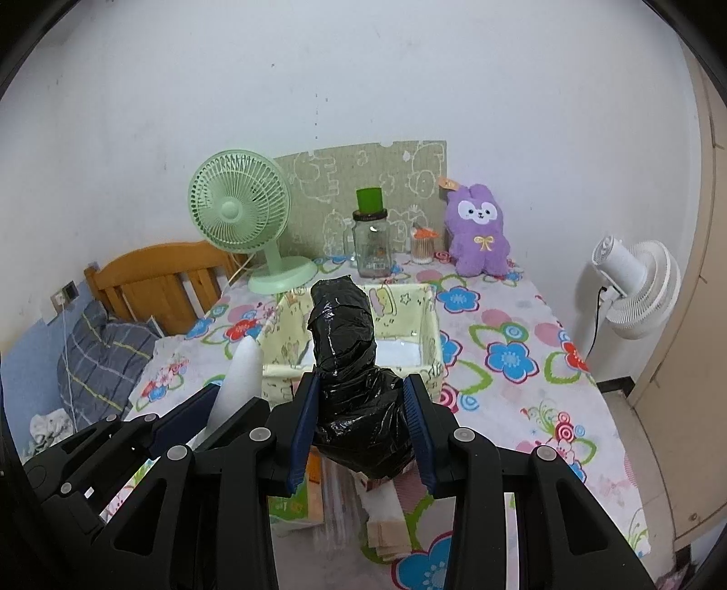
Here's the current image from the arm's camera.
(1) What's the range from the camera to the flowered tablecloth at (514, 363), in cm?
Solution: Roughly 34.5 cm.
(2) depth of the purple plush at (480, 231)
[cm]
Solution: Roughly 53.4 cm.
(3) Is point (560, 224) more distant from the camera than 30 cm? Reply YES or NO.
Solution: YES.
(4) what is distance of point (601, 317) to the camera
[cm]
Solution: Roughly 56.3 cm.
